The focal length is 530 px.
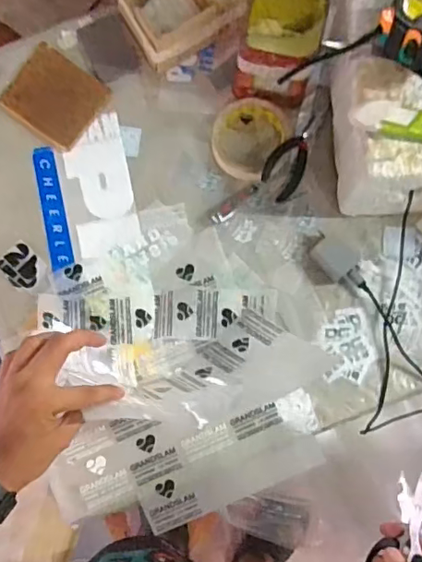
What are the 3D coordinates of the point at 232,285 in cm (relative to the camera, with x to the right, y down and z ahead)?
(2.4, 0.9, 66.2)

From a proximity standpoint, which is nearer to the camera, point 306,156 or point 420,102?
point 420,102

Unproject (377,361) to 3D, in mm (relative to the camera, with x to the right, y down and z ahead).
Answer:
(194, 97, 638)

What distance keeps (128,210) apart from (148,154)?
7.7 cm

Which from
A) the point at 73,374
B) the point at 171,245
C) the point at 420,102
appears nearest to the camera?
the point at 73,374

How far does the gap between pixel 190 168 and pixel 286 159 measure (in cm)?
11.9

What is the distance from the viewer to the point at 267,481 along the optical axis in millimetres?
605

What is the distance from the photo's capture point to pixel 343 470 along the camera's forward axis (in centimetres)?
86.9

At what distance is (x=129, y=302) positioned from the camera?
647mm

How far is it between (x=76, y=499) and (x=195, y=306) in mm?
266

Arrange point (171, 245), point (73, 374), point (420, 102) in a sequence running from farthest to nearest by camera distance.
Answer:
point (171, 245), point (420, 102), point (73, 374)

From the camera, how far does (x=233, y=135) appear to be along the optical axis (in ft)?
2.359

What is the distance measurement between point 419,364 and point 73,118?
519 mm

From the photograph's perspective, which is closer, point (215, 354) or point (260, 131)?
point (215, 354)

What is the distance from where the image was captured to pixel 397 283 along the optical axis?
66.2cm

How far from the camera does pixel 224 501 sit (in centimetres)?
58.6

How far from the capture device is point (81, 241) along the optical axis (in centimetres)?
66.9

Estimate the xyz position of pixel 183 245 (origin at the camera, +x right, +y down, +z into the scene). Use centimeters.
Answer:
(-3.6, -4.0, 67.3)

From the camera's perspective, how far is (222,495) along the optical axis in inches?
23.10

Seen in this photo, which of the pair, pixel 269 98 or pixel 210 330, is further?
pixel 269 98

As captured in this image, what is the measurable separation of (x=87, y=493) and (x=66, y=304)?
0.227 metres

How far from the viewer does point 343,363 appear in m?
0.638

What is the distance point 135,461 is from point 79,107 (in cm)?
44.6
